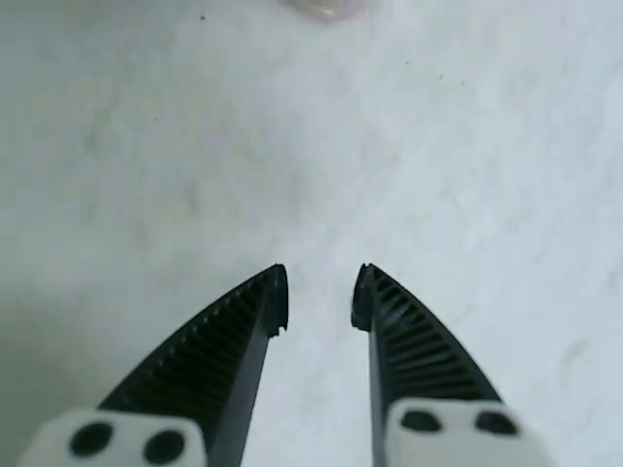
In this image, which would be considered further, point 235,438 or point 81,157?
point 81,157

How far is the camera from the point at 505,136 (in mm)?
170

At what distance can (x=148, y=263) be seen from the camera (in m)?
0.143

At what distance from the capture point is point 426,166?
6.42 inches

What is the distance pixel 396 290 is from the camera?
117 millimetres

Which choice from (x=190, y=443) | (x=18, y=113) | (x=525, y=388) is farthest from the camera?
(x=525, y=388)

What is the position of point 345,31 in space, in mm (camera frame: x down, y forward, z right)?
(-70, 151, 8)

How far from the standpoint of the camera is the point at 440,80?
0.162 meters

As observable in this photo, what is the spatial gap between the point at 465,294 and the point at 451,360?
84 mm

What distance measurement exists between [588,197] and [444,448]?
0.151 metres

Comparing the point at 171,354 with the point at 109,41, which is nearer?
the point at 171,354

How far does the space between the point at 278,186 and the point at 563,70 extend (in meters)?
0.122

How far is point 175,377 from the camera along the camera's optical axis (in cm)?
9.0

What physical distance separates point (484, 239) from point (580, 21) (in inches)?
3.75

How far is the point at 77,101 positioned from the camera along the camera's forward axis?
0.440ft

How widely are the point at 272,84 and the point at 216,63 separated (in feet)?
0.061

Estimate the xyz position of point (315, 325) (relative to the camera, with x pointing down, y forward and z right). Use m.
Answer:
(0.033, 0.159, -0.003)

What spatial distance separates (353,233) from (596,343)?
121mm

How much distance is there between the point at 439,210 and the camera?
16.6cm

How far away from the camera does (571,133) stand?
177 millimetres

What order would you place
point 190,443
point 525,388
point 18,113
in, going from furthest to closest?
point 525,388 → point 18,113 → point 190,443

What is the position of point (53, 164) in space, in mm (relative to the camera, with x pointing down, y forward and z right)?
(-21, 134, -82)

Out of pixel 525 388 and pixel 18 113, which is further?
pixel 525 388
